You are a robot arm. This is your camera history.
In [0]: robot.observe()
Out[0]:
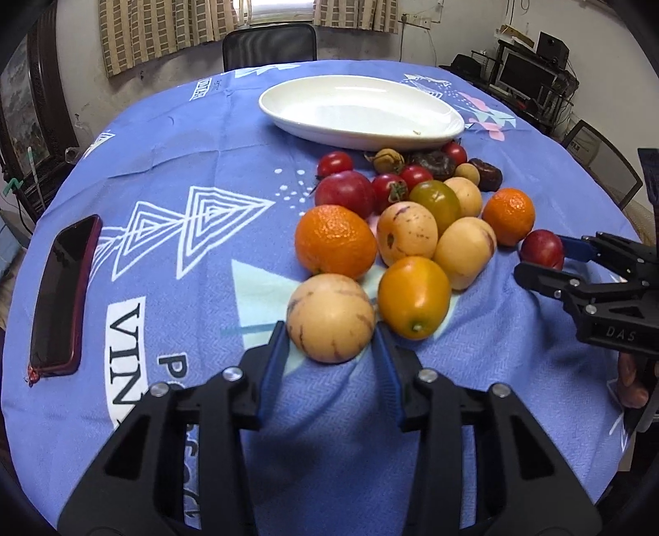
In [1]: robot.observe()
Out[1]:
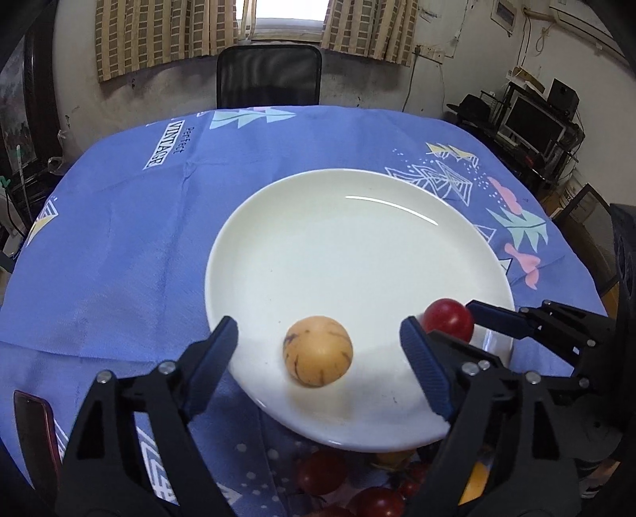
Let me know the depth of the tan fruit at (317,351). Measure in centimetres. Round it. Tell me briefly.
It's about 12 centimetres away.
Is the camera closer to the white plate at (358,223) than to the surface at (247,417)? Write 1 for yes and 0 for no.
0
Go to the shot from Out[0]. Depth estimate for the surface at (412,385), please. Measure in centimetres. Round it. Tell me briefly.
Looks like 7 centimetres.
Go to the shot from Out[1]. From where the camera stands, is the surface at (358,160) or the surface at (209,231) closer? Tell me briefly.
Closer: the surface at (209,231)
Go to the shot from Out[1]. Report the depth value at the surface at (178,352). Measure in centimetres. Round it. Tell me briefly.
Looks like 14 centimetres.
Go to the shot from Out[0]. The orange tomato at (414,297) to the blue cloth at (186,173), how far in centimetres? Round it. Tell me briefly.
23 centimetres or so.
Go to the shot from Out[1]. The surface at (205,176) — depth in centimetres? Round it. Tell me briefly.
Roughly 27 centimetres.
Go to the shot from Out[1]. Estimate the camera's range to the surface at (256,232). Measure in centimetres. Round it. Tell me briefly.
I'd estimate 20 centimetres.
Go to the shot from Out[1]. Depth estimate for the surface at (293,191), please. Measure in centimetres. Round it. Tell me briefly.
Depth: 23 centimetres.
